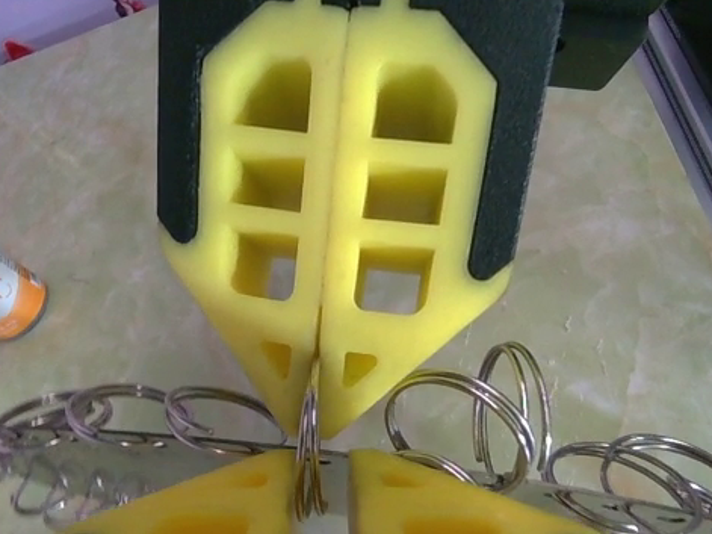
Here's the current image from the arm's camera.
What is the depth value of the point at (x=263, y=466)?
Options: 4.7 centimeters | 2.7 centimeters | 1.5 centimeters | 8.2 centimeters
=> 8.2 centimeters
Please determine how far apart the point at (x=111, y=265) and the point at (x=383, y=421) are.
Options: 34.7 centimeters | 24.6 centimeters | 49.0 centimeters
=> 24.6 centimeters
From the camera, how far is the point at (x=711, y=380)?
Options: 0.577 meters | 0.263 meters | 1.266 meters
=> 0.263 meters
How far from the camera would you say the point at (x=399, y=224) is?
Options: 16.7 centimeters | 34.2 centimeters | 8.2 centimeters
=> 8.2 centimeters
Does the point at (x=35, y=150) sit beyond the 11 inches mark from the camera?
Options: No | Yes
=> Yes
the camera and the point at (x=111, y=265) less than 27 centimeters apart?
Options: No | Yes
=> No
